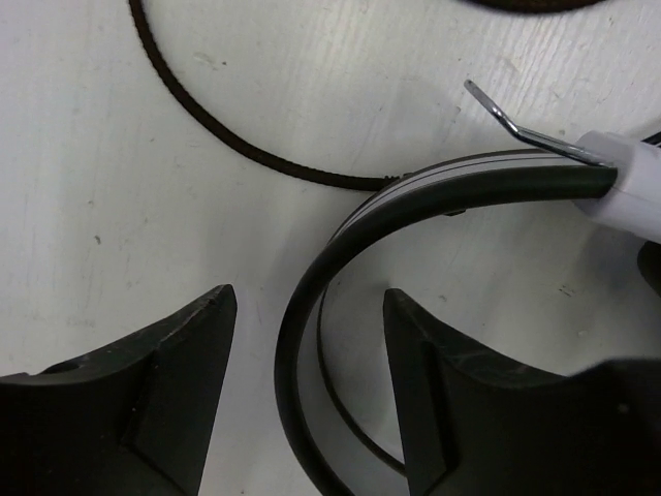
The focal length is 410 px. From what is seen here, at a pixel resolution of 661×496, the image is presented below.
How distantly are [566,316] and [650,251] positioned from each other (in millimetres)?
34

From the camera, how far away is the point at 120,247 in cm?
15.6

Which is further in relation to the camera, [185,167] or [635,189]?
[185,167]

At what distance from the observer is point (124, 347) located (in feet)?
0.294

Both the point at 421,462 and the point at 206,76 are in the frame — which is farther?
the point at 206,76

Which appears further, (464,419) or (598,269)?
(598,269)

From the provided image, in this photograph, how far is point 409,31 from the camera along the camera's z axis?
122 mm

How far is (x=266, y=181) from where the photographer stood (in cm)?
14.2

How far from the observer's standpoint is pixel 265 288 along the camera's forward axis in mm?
157

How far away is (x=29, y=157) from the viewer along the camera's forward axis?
14.7 cm

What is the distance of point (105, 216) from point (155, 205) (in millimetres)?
21

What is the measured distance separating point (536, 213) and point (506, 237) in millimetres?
12

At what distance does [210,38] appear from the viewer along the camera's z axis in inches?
5.03

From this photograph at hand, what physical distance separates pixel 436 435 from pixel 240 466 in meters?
0.144

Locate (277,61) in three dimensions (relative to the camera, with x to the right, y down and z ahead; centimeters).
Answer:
(-1.4, -6.1, 12.9)

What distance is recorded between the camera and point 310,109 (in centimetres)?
13.3

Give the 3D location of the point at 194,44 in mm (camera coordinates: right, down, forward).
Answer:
(-41, -66, 129)
